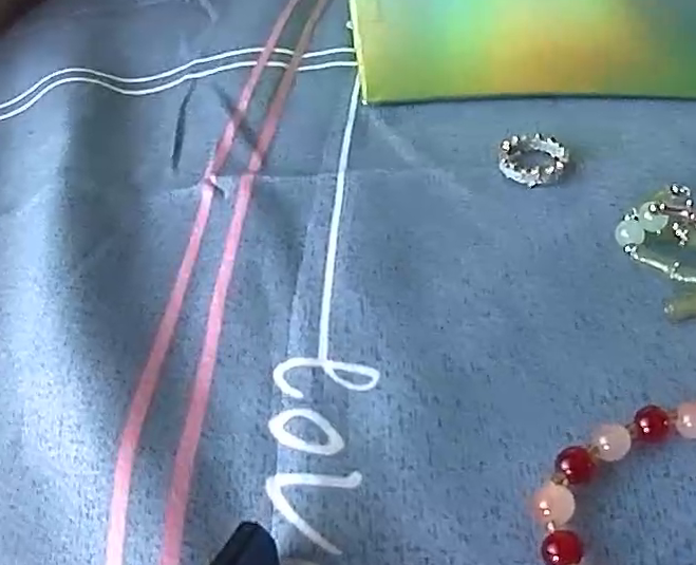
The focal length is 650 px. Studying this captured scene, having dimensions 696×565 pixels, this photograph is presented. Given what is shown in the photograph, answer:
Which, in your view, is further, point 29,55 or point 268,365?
point 29,55

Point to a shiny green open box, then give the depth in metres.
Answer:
(654, 15), 0.191 metres

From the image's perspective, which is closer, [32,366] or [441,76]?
[32,366]

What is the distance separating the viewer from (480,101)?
0.229 metres

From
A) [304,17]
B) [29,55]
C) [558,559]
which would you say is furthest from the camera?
[29,55]

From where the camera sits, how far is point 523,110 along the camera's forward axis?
221mm

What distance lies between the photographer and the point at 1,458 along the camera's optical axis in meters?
0.153

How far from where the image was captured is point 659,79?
0.210 m

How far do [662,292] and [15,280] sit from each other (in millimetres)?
202

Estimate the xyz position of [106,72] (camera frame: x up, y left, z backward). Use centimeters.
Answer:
(11.0, 13.0, -31.2)

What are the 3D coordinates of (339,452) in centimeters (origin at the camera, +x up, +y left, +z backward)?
(-3.6, 0.2, -13.6)

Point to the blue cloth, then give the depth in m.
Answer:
(20,321), 0.188 m

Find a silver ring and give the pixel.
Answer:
[534, 159]

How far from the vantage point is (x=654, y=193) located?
0.588 ft

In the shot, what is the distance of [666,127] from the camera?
203 millimetres

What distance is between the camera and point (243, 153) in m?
0.229

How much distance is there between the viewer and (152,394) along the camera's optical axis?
15.7 cm

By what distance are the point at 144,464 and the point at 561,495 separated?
0.307 ft

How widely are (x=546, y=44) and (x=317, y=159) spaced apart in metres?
0.088

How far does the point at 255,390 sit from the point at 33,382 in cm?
7.0
